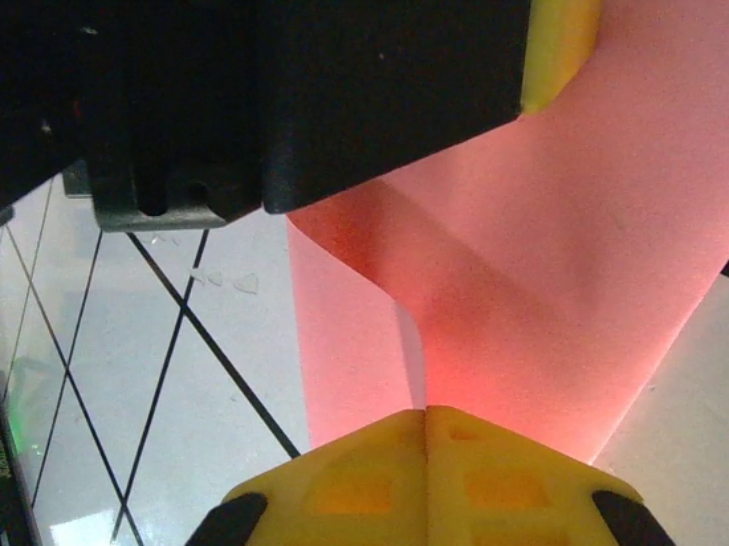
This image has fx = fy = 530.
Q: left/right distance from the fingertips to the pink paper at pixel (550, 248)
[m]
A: right 0.025
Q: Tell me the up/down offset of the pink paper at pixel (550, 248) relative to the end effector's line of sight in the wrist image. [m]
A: up 0.026
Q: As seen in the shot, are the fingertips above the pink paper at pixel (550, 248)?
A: no
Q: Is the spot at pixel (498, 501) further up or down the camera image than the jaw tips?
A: down
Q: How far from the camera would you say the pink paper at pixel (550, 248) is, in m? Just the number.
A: 0.103
